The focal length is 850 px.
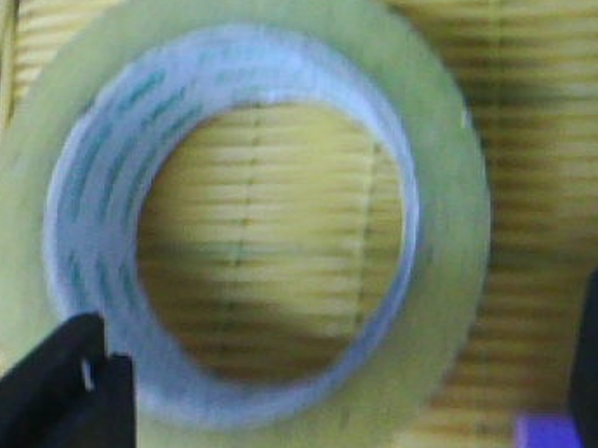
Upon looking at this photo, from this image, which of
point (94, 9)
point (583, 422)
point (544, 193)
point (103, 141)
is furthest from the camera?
point (94, 9)

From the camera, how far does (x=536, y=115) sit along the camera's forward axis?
8.98 inches

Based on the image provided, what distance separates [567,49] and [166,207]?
119 mm

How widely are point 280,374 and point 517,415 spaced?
0.061 metres

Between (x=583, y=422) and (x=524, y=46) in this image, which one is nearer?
(x=583, y=422)

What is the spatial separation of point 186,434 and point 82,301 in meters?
0.037

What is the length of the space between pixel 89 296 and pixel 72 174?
0.089 ft

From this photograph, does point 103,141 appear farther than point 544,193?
No

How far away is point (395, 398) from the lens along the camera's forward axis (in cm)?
17.6

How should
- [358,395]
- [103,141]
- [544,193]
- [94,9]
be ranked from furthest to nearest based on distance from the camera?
[94,9], [544,193], [103,141], [358,395]

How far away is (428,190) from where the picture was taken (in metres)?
0.179

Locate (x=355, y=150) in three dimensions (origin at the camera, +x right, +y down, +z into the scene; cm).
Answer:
(1.6, -2.0, 23.5)

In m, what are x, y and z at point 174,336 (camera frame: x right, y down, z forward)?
(-0.033, 0.030, 0.235)

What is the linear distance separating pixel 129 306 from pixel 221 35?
0.069 m

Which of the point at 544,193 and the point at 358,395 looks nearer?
the point at 358,395

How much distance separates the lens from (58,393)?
0.095m

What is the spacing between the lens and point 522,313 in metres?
0.222

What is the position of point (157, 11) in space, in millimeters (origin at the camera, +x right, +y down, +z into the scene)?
(-32, -48, 193)

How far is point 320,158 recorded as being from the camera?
9.30 inches

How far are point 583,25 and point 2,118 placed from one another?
16.7 cm

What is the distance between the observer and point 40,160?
7.62 inches

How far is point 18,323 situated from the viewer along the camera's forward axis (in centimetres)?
19.0

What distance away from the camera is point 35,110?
0.195 m
